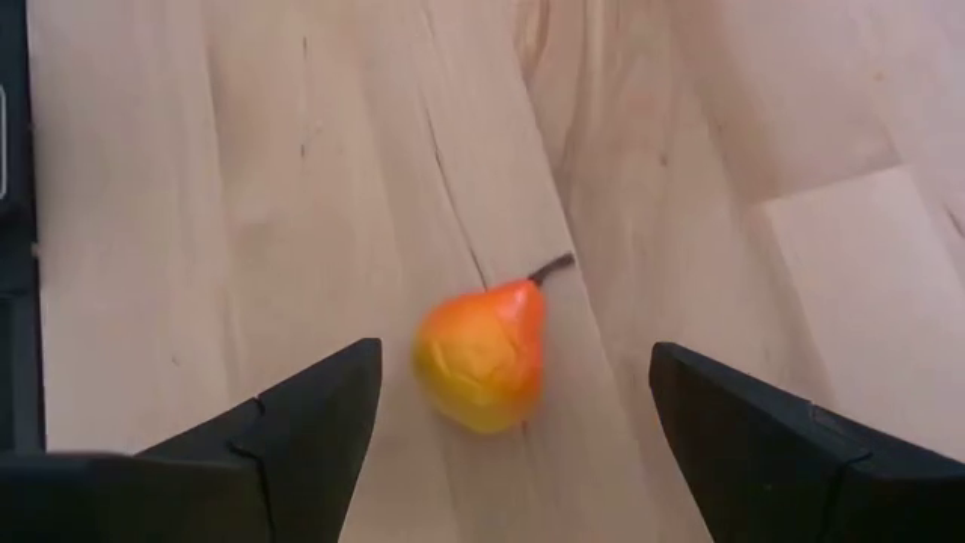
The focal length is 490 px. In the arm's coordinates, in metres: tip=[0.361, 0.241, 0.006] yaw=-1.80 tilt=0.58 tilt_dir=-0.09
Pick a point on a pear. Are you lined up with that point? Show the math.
Pear: at (483, 358)
Spot straight below the gripper: (525, 356)
Offset right in the picture ≈ -0.008 m
Offset up in the picture ≈ -0.001 m
Picture right, in the arm's axes = (cos(yaw), sin(yaw)) = (cos(-1.80), sin(-1.80)) = (-0.227, -0.974)
Picture up, in the arm's axes = (-sin(yaw), cos(yaw)) = (0.974, -0.227)
Move = offset right · picture right + offset up · picture up = -0.008 · (-0.227, -0.974) + (-0.001) · (0.974, -0.227) = (0.001, 0.008) m
Goal = tip + move = (0.361, 0.241) + (0.001, 0.008) = (0.362, 0.249) m
Distance to move = √(0.001² + 0.008²) = 0.008 m
Lined up (within 0.02 m)? 0.008 < 0.02, so yes
